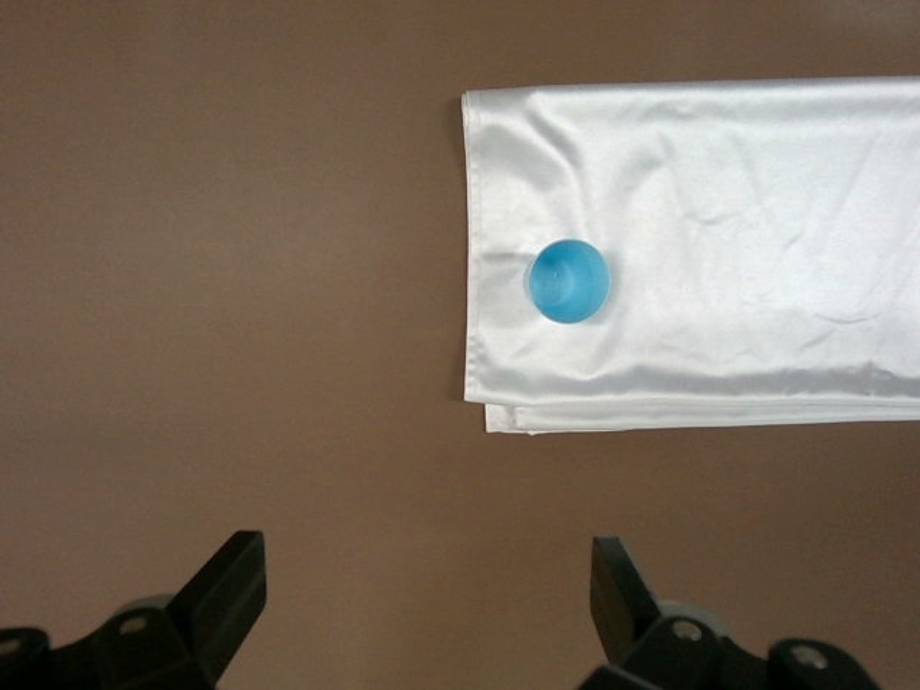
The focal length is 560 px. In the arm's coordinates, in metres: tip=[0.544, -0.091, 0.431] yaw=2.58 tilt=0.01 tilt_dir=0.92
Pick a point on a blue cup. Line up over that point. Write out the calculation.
Blue cup: pixel (569, 273)
Spot straight below the gripper: (456, 368)
Error right in the picture ≈ 0.105 m
Error up in the picture ≈ 0.094 m
Picture right, in the arm's axes = (cos(yaw), sin(yaw)) = (cos(2.58), sin(2.58)) = (-0.846, 0.533)
Picture up, in the arm's axes = (-sin(yaw), cos(yaw)) = (-0.533, -0.846)
Move = error right × picture right + error up × picture up = 0.105 × (-0.846, 0.533) + 0.094 × (-0.533, -0.846) = (-0.139, -0.024) m
Goal = tip + move = (0.544, -0.091) + (-0.139, -0.024) = (0.405, -0.115) m
Distance to move = √((-0.139)² + (-0.024)²) = 0.141 m
Lined up already (within 0.02 m)? 0.141 ≥ 0.02, so no
